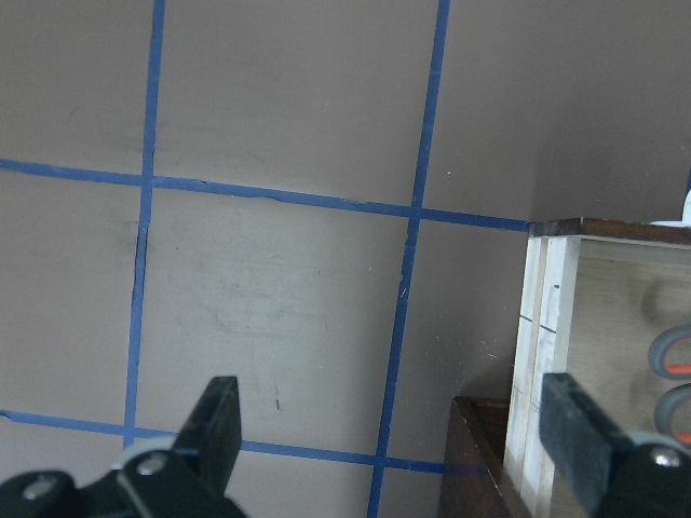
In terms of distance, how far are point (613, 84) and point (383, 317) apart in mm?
284

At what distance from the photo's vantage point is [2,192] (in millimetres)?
446

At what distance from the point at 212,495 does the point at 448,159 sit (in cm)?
39.4

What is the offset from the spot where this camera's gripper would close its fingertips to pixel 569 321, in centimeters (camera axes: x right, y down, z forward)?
(11.2, -0.3, 12.9)

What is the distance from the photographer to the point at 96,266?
45.4cm

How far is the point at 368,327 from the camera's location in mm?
460

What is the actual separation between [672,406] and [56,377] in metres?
0.51

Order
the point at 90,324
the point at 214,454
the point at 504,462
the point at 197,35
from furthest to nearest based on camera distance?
the point at 90,324
the point at 197,35
the point at 504,462
the point at 214,454

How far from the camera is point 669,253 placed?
0.32 m

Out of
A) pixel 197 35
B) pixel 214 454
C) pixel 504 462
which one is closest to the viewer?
pixel 214 454

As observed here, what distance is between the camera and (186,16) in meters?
0.43

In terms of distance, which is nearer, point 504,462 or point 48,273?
point 504,462

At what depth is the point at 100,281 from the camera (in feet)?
1.50

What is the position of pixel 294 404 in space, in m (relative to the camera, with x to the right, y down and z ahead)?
(-0.056, 0.136, 0.469)

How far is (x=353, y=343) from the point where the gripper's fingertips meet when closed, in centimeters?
30.6

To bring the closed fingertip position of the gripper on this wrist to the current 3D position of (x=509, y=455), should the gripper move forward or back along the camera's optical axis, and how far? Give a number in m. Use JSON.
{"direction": "forward", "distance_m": 0.187}

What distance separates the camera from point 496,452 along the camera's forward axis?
368 mm

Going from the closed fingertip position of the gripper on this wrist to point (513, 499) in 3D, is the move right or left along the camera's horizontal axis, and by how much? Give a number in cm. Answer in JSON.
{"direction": "right", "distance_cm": 8.6}

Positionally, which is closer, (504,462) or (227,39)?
(504,462)

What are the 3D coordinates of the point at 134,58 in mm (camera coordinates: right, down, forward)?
(-188, -171, 432)

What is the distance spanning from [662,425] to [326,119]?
344 millimetres

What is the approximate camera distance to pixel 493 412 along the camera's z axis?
43.8 cm

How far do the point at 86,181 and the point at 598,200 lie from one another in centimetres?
45.2

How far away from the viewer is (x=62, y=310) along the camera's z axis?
18.09 inches

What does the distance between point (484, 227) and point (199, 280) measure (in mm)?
260

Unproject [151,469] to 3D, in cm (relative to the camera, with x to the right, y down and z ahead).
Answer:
(-3.8, 4.0, 9.6)
